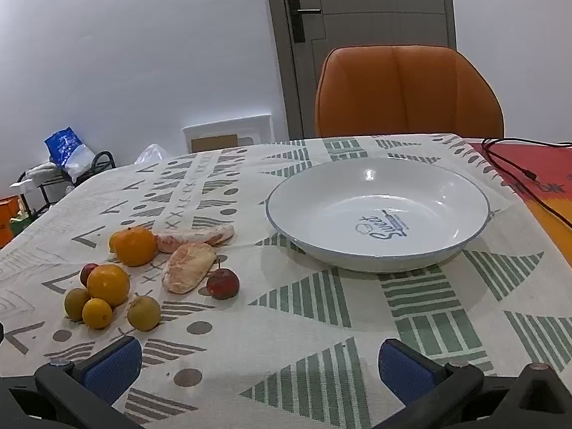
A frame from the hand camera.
**Question:** If the small yellow fruit at x=97, y=312's image x-coordinate (increasing rightward) were mistakenly reported using the small red fruit at x=223, y=283's, would the value be too small or too large?
**Answer:** too large

**Question:** If I put my fingers on the right side of the small red fruit at x=223, y=283, from the camera's view, are they between the small red fruit at x=223, y=283 and the small yellow fruit at x=97, y=312?
**Answer:** no

**Question:** If an object sitting exactly at the photo's centre swapped places with the white plate at x=378, y=214, which way would that object move, right or left?
**Answer:** right

